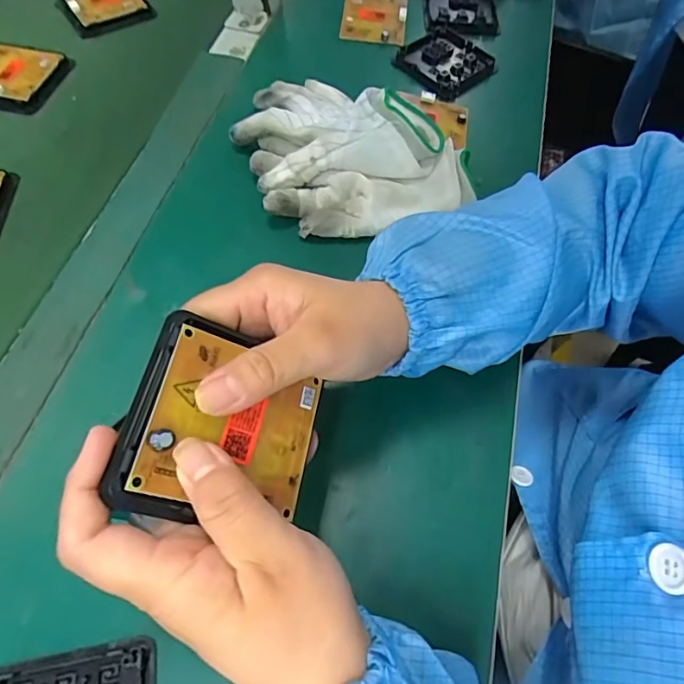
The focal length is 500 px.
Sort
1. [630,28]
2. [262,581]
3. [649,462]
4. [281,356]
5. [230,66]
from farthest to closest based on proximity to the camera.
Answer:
[630,28] → [230,66] → [649,462] → [281,356] → [262,581]

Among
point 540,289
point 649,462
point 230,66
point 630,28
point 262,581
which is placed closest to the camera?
point 262,581

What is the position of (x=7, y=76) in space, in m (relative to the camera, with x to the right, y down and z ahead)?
(-0.312, -0.250, 0.481)

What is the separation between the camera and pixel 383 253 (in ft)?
0.95

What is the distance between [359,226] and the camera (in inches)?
15.10

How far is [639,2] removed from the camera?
2.828 feet

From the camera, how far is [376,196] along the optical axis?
0.39 metres

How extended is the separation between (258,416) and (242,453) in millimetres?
17

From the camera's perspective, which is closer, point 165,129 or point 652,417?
point 652,417

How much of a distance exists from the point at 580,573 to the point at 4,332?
1.262ft

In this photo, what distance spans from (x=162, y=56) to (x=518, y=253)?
0.42 meters

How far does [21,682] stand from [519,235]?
0.35 metres

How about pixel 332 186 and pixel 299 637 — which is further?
pixel 332 186

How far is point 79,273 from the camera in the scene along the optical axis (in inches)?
15.02

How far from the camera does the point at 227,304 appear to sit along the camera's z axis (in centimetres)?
23.3

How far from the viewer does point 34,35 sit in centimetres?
52.4

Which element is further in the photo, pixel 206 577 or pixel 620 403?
pixel 620 403

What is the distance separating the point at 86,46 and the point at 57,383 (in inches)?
14.72

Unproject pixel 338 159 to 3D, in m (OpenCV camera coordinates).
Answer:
(-0.002, -0.142, 0.384)

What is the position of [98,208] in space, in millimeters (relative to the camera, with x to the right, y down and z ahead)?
(-193, -108, 411)

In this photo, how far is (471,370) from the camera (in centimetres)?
32.9

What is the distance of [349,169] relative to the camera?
1.291ft

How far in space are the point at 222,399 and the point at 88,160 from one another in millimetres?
332
